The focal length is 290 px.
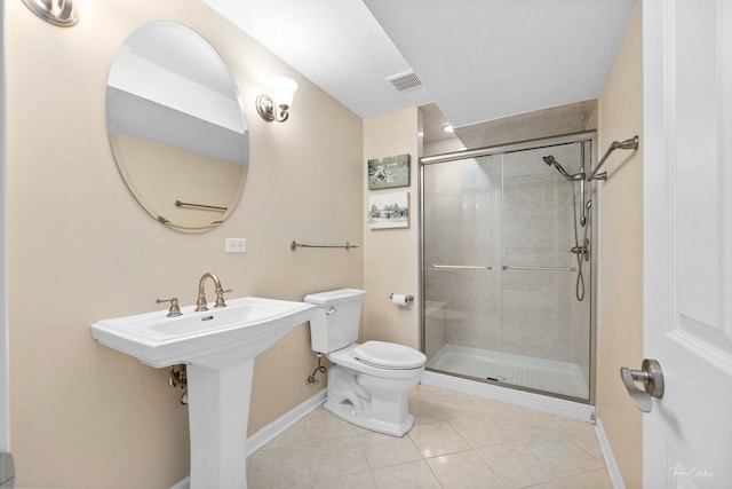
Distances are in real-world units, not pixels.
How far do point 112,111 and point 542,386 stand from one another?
2.96 metres

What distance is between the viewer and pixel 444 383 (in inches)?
93.7

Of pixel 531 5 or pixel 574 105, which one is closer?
pixel 531 5

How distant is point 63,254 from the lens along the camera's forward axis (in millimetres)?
994

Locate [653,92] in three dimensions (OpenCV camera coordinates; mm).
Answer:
(527, -279, 531)

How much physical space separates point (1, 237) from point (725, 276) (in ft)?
2.90

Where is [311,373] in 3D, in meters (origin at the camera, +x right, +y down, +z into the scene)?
(-0.39, 0.93, 2.08)

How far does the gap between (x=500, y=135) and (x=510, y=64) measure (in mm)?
1078

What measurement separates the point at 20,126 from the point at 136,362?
904 millimetres

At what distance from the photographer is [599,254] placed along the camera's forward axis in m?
1.78

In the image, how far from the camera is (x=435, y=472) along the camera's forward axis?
147 centimetres

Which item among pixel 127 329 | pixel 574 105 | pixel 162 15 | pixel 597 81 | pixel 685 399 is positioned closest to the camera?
pixel 685 399

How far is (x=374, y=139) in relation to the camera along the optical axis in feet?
8.60

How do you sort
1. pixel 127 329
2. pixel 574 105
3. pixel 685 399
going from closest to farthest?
pixel 685 399, pixel 127 329, pixel 574 105

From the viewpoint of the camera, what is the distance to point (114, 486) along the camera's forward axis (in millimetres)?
1117

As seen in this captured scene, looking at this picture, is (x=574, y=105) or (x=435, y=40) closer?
(x=435, y=40)

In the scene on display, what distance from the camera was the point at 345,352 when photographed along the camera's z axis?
2025 mm

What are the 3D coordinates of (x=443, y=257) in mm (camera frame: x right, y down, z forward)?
(684, 111, 2566)

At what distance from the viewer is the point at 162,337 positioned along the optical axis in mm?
933

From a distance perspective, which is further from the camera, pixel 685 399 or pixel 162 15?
pixel 162 15

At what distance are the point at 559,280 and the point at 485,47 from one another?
1.87 meters

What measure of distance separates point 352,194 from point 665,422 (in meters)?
2.26

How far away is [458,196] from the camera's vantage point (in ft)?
8.33
